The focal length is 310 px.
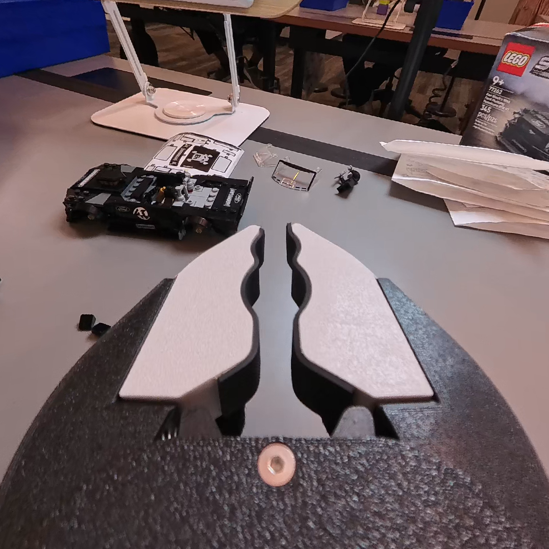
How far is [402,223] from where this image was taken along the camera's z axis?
30.7cm

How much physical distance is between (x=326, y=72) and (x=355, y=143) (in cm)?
328.2

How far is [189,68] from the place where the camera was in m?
2.798

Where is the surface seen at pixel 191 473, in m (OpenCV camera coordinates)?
(-0.013, 0.031, 0.052)

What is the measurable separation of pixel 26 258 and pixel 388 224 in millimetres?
319

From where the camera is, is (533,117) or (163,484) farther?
(533,117)

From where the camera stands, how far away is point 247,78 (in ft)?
8.001

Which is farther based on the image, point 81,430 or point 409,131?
point 409,131

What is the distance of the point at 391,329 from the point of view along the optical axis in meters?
0.080

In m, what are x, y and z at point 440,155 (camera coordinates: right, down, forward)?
(0.174, -0.126, 0.311)

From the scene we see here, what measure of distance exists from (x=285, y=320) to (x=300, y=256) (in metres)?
0.125

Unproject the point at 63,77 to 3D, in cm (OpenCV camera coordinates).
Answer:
(-38.2, -36.0, 53.6)

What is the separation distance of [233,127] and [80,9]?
46.5 centimetres

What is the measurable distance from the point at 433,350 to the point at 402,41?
160.1 cm

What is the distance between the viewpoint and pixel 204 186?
0.952 feet

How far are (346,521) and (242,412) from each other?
144 mm

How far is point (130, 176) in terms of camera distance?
287 millimetres

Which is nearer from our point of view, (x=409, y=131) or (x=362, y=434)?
(x=362, y=434)

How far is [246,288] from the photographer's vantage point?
0.314ft

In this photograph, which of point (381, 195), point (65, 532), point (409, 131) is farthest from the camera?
point (409, 131)

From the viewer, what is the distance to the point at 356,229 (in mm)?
298

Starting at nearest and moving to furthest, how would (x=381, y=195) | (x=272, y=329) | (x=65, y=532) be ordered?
(x=65, y=532)
(x=272, y=329)
(x=381, y=195)

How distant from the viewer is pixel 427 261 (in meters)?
0.273
